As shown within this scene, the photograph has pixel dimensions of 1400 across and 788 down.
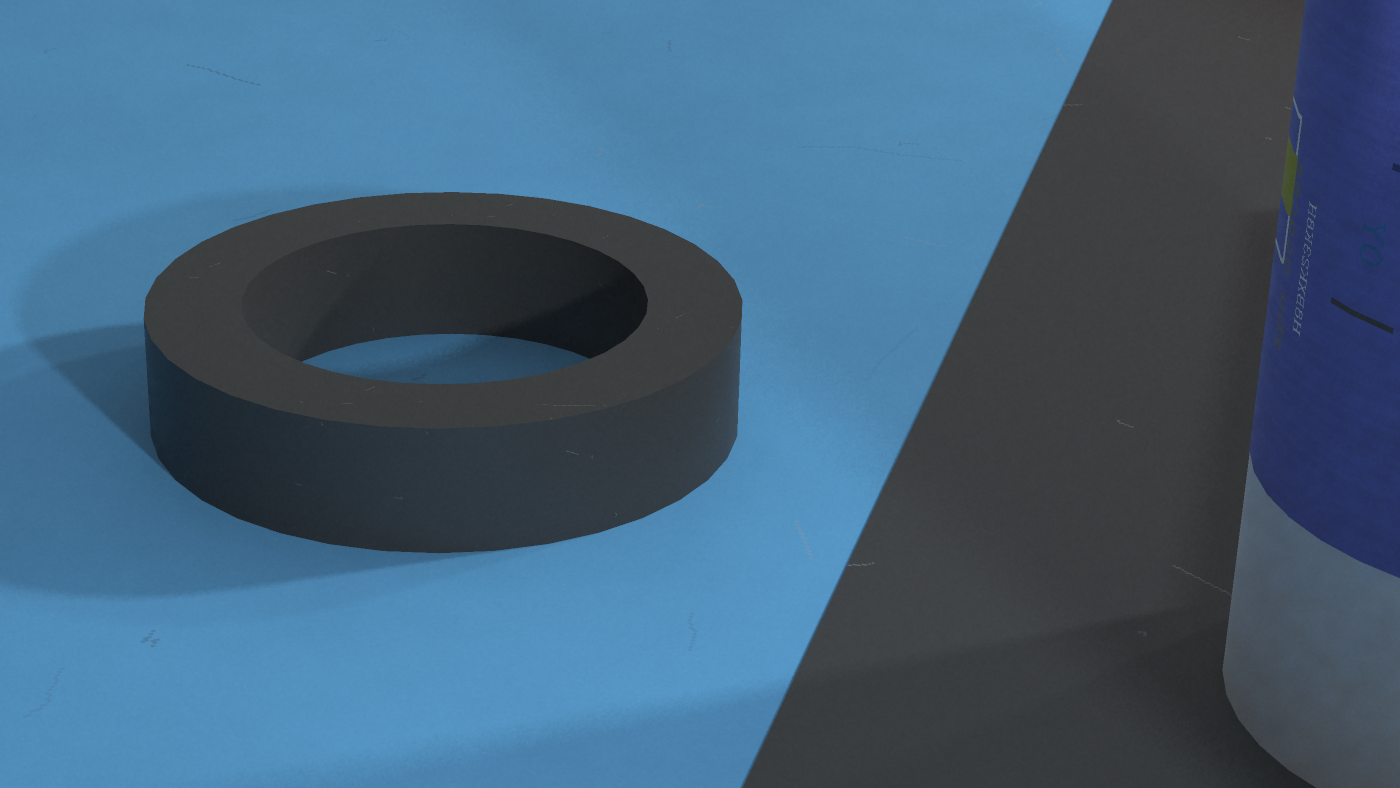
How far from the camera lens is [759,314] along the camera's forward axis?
58.1 cm

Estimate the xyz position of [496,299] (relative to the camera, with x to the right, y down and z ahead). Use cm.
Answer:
(-4.1, -1.9, 56.4)

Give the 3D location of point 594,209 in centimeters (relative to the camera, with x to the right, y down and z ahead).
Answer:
(-2.1, -3.8, 56.7)

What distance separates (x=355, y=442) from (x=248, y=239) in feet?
0.285

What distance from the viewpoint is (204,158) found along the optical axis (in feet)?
2.150

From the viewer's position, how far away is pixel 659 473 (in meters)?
0.497

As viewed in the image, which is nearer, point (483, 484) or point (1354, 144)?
point (1354, 144)

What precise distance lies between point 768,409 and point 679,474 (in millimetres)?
43

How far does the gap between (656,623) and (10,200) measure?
23.6 cm

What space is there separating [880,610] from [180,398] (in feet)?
0.428

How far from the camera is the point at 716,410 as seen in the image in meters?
0.508

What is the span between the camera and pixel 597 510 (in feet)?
1.605

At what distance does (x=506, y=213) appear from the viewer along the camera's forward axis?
22.19 inches

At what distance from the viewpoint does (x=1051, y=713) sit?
1.444 feet

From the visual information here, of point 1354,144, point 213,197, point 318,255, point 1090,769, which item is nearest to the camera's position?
point 1354,144

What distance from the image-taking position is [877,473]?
51.6 cm

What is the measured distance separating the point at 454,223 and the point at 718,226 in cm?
8.6

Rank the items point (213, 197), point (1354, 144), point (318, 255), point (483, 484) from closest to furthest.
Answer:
point (1354, 144) < point (483, 484) < point (318, 255) < point (213, 197)

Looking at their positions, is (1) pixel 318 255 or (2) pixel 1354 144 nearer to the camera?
(2) pixel 1354 144

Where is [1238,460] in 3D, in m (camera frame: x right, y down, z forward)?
(0.101, 0.013, 0.524)

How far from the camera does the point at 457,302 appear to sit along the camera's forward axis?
1.853 feet

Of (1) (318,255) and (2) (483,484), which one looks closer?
(2) (483,484)

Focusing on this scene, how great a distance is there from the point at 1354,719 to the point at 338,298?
231 millimetres
